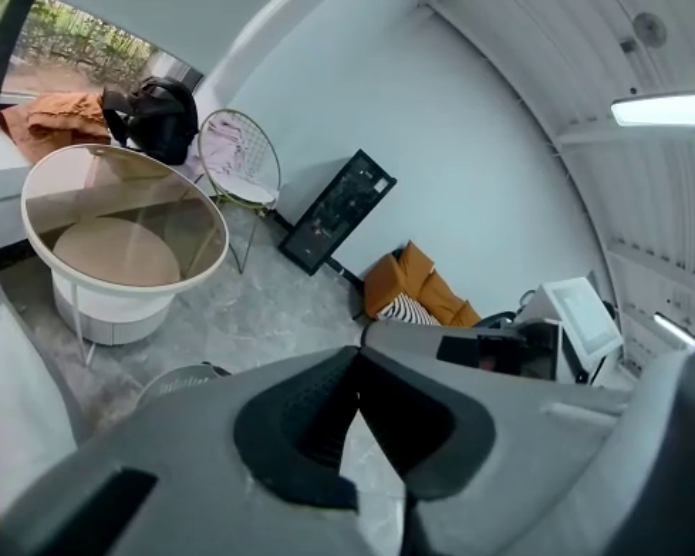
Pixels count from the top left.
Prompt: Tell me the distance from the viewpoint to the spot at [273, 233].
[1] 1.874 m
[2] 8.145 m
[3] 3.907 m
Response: 1

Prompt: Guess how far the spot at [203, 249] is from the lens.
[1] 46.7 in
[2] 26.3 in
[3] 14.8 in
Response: 2

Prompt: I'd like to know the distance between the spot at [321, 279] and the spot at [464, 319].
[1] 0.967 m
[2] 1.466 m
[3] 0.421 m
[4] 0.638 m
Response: 2

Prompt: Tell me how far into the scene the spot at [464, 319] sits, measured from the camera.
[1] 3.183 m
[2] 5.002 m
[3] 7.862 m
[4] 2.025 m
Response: 4

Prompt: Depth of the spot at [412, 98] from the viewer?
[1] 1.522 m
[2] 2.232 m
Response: 1

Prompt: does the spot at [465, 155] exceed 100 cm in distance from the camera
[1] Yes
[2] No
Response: 1

